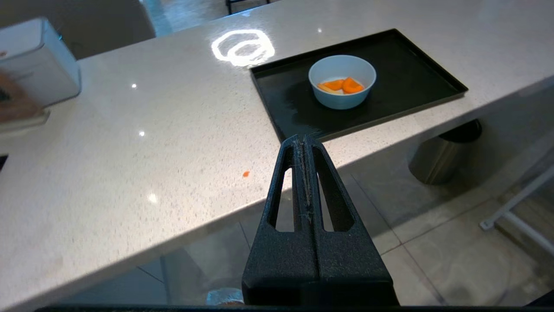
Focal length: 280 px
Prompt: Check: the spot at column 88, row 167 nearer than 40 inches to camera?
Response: Yes

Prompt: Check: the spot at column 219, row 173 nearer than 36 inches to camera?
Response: Yes

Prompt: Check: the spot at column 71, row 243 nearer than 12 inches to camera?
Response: No

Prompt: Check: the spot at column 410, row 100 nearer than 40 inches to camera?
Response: Yes

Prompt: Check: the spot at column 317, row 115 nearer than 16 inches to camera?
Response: No

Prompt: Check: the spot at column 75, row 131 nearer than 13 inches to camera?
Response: No

